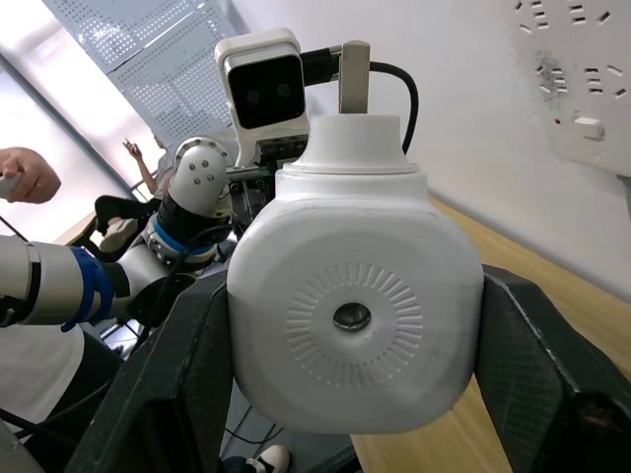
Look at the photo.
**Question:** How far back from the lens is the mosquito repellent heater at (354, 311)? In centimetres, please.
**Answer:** about 8.6 cm

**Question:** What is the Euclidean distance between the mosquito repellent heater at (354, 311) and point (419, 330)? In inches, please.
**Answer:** about 0.6 in

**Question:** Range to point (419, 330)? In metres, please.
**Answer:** about 0.084 m

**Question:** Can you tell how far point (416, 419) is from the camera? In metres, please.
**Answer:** about 0.087 m

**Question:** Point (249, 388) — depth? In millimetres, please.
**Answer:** about 87 mm

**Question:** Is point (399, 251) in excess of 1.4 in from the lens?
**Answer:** yes

